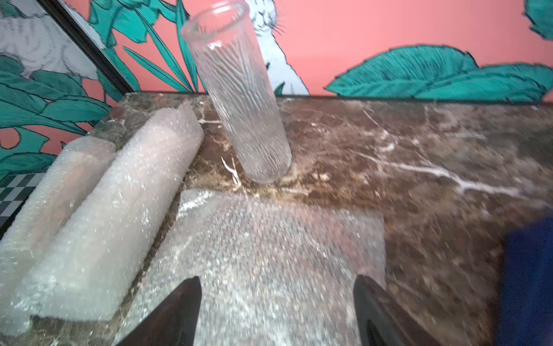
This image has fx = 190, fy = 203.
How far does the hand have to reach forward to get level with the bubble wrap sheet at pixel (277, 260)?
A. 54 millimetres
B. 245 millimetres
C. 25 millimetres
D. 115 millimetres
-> D. 115 millimetres
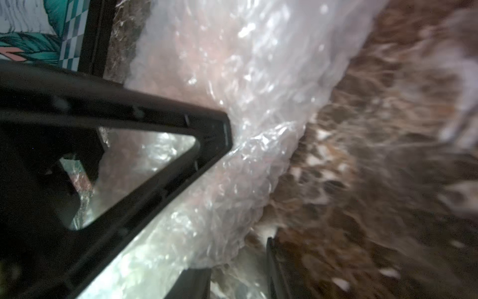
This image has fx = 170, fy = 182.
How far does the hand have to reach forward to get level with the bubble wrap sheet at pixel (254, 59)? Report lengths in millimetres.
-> 13 millimetres
